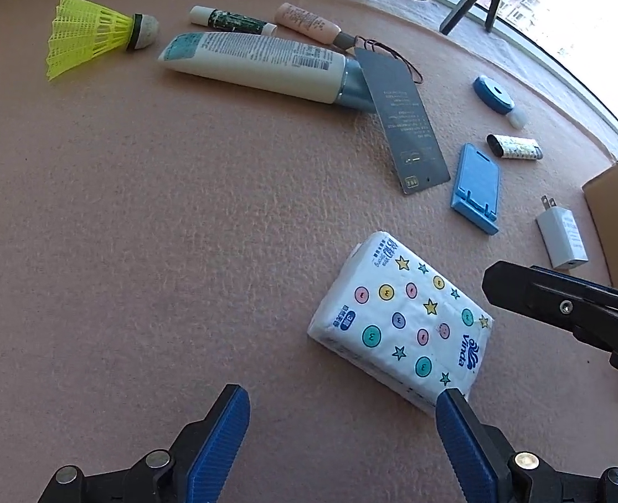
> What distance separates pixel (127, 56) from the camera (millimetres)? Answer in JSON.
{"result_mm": 187}
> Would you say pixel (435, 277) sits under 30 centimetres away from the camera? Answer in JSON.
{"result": true}
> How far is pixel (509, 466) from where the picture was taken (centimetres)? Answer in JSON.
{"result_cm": 5.9}
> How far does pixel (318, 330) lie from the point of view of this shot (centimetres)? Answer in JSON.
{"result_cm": 12.3}
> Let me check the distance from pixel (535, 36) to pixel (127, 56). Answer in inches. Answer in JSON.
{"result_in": 27.6}
